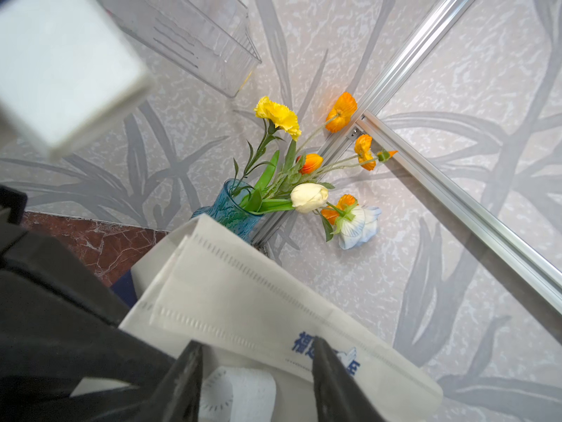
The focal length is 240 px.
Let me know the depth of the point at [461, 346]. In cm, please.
about 36.9 cm

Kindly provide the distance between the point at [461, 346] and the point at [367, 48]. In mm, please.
about 472 mm

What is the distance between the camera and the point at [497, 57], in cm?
about 39.8 cm

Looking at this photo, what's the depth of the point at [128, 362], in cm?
about 7.4 cm

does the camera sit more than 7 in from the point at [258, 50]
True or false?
true

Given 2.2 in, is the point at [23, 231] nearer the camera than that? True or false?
false

